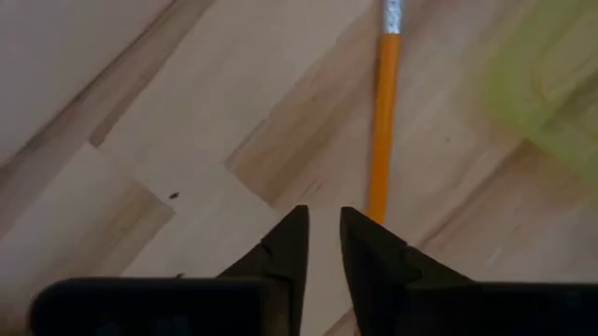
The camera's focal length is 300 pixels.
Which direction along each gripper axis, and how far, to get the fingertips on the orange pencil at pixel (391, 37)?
Right: 2.6 cm, up: 6.5 cm and forward: 3.6 cm.
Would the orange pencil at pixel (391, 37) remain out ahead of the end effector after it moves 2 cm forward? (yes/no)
Yes.
